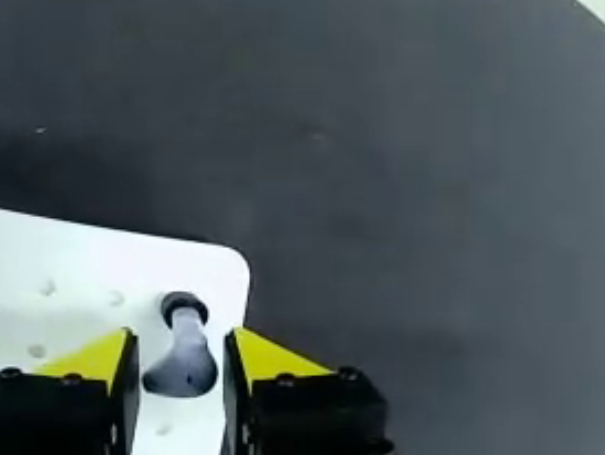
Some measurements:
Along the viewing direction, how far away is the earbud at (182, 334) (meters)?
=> The camera is 0.107 m from the earbud at (182, 334).
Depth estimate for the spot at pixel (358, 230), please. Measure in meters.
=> Depth: 0.168 m.
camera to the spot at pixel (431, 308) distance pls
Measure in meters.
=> Maybe 0.182 m.
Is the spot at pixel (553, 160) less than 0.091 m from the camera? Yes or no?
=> No.
